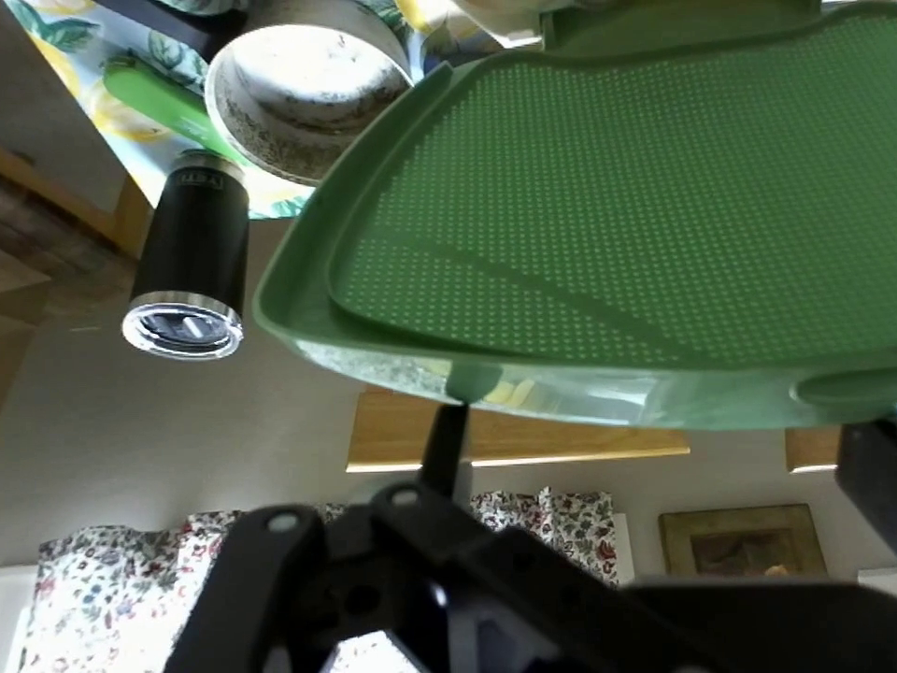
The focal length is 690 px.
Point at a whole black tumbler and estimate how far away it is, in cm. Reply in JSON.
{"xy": [192, 247], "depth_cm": 59.4}
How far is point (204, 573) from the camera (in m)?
1.35
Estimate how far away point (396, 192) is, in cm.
22.7
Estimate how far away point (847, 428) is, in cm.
15.8
